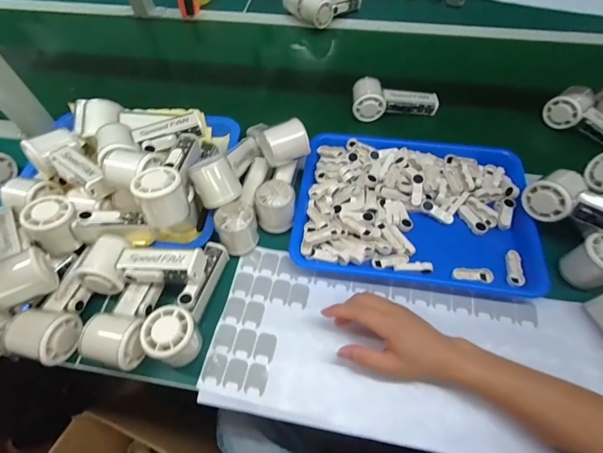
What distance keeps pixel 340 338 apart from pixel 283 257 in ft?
0.441

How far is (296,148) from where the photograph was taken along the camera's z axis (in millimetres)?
476

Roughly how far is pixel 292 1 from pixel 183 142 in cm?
52.5

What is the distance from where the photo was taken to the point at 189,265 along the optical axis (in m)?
0.397

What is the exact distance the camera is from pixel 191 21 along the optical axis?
2.779 ft

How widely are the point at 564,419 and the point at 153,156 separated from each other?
1.759 feet

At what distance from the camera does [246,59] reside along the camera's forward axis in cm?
100.9

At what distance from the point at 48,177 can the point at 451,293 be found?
0.608 metres

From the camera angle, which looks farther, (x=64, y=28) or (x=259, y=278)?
(x=64, y=28)

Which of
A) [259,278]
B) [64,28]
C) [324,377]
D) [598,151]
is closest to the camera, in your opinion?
[324,377]

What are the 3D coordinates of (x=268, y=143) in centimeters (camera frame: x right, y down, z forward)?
(-4.6, -11.6, 46.8)

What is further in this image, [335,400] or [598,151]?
[598,151]

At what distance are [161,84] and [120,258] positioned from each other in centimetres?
66.2

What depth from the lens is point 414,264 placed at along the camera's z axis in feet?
1.474

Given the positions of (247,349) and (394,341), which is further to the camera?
(247,349)

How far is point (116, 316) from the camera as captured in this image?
0.409 m

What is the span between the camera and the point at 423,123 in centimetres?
64.0

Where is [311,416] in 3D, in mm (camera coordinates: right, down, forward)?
(12, 215, 379)

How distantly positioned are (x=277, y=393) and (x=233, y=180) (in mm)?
280

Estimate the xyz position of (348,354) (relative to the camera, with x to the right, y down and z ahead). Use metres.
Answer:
(0.053, 0.144, 0.377)

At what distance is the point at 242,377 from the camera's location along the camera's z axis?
0.401 metres

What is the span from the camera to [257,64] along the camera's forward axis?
101.7 cm

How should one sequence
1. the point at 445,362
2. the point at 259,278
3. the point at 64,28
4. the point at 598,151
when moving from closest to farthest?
the point at 445,362 → the point at 259,278 → the point at 598,151 → the point at 64,28
